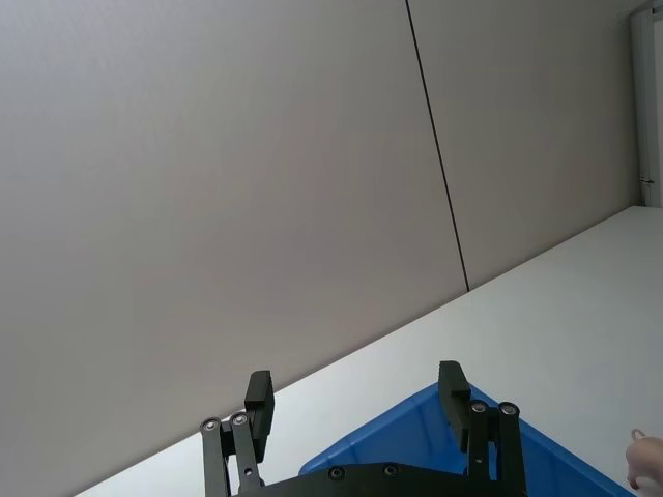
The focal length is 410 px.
Query: What's the depth to the surface at x=550, y=268? Roughly is fine.
Result: 673 mm
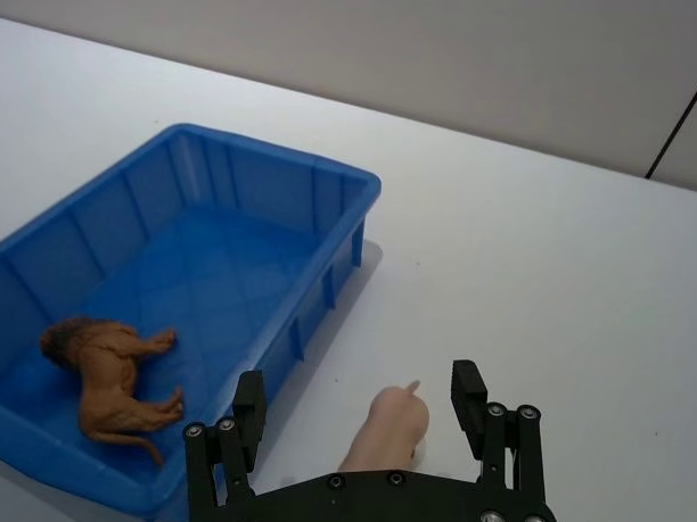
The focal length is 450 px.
Query: What's the depth to the surface at x=513, y=390? Roughly is fine.
Result: 281 mm
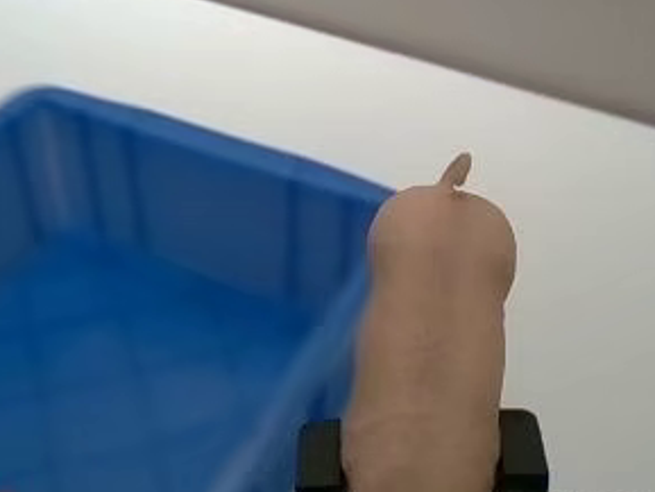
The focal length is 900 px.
Query: What's the depth to the surface at x=563, y=32? Roughly is fine.
Result: 513 mm
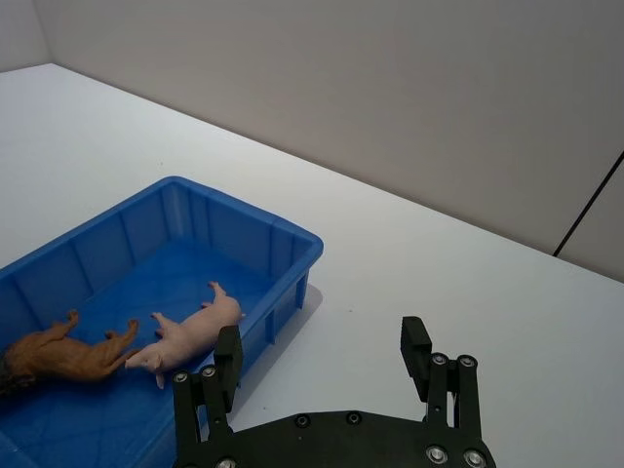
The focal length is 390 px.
Query: What's the depth to the surface at x=507, y=285? Roughly is fine.
Result: 416 mm
